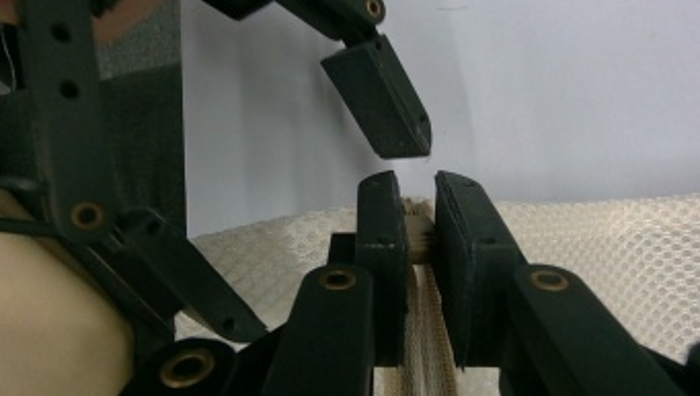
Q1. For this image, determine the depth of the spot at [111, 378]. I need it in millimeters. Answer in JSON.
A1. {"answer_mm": 237}

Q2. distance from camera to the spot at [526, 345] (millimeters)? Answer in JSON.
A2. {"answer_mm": 61}

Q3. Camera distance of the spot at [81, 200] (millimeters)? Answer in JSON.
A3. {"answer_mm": 90}

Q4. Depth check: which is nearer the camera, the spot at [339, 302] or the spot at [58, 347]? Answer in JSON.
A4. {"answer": "spot at [339, 302]"}

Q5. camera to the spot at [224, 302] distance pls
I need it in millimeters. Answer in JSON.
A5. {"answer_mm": 96}

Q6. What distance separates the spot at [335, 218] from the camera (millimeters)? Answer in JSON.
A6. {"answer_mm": 112}

